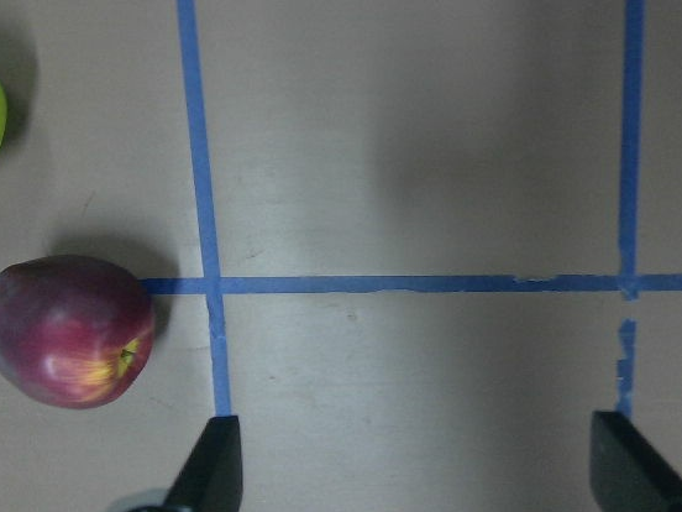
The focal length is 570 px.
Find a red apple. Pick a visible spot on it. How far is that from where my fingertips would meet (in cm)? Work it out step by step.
Where the fingertips would meet: pixel (412, 425), depth ≈ 16.0 cm
Red apple: pixel (63, 323), depth ≈ 25.4 cm
Ahead = object depth − fingertip depth = 25.4 − 16.0 = 9.4 cm
Right of the fingertips ≈ -14.8 cm
Down from the fingertips ≈ -1.1 cm
Total distance = √(ahead² + right² + down²) = √(9.4² + (-14.8)² + (-1.1)²) = 17.6 cm
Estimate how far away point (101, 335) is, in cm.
26.0
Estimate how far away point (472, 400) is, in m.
0.32
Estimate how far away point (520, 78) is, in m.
0.28
